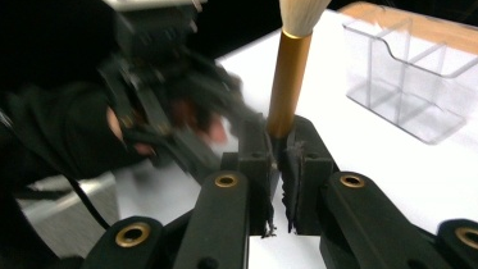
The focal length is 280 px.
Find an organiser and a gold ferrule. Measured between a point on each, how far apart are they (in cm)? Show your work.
Organiser: at (420, 71), depth ≈ 25.0 cm
Gold ferrule: at (294, 48), depth ≈ 7.5 cm
Difference in the image plane ≈ 14.8 cm
Depth difference = 25.0 − 7.5 = 17.5 cm
Straight-line distance = √(difference in the image plane² + depth difference²) = √(14.8² + 17.5²) = 22.9 cm
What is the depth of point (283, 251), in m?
0.247
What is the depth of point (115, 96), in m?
0.184
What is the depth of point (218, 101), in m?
0.198
